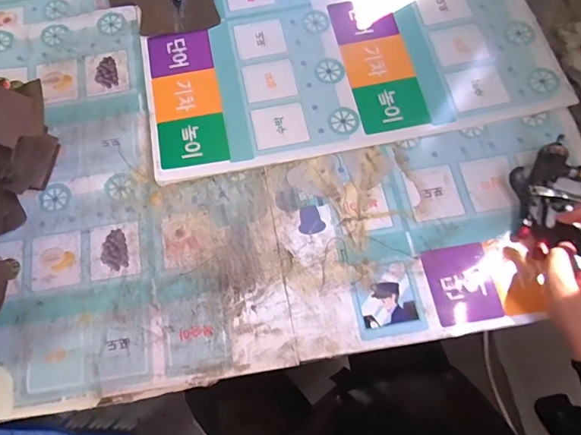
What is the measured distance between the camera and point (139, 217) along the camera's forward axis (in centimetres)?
50.6

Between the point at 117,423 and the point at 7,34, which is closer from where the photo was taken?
the point at 7,34

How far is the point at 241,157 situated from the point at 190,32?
0.209 m

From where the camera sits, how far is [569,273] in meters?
0.420

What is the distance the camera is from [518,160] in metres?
0.517

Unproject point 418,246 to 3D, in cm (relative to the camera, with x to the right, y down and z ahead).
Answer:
(14.3, 3.3, 49.3)

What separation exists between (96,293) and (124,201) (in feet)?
0.378

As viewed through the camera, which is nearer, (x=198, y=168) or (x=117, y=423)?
(x=198, y=168)

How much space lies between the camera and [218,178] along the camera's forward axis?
0.527 metres

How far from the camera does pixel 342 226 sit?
0.504m

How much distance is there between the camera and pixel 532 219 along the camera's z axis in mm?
480

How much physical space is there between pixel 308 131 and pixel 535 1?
338 millimetres

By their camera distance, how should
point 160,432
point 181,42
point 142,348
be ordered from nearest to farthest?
point 142,348
point 181,42
point 160,432

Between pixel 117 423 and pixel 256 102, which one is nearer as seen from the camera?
pixel 256 102

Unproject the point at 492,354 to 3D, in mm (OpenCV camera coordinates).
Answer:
(477, 326, 1031)

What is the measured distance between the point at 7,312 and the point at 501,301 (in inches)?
21.39

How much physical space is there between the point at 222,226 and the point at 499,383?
866 millimetres

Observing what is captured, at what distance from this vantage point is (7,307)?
46.2 cm

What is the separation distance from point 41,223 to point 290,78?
14.26 inches

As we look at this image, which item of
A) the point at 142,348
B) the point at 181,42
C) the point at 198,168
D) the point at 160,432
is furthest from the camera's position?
the point at 160,432

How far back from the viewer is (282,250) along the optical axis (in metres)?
0.494

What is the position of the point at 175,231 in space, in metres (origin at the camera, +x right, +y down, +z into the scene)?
(-0.137, 0.017, 0.501)

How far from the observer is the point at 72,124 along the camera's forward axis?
1.813 feet
